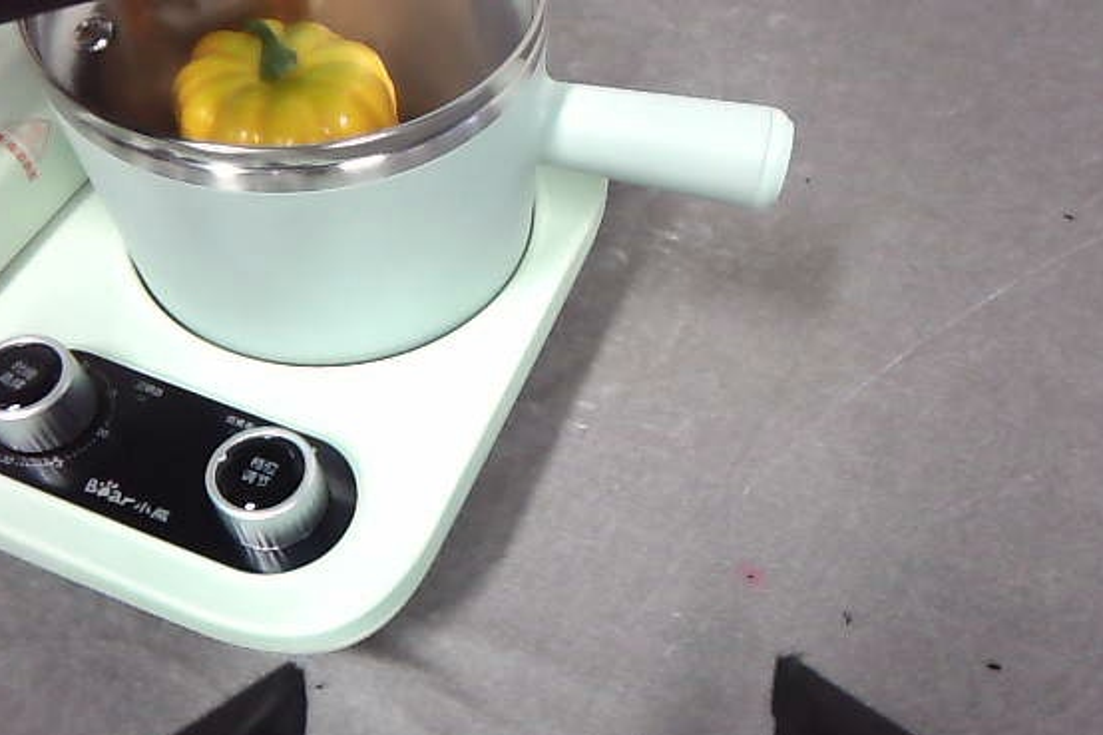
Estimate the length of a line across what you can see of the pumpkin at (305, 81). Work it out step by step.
Actual size ≈ 7.4 cm
Edges: (176, 81), (391, 81)
Size in pixels = 391 − 176 = 215 px
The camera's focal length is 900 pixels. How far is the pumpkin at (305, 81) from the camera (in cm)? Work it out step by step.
Depth = focal length × actual size / size in pixels = 900 × 7.4 / 215 = 31.0 cm
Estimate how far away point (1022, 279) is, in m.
0.424
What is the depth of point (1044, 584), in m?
0.347
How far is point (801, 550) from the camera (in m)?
0.350
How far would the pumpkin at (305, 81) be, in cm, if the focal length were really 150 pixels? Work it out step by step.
Depth = focal length × actual size / size in pixels = 150 × 7.4 / 215 = 5.2 cm
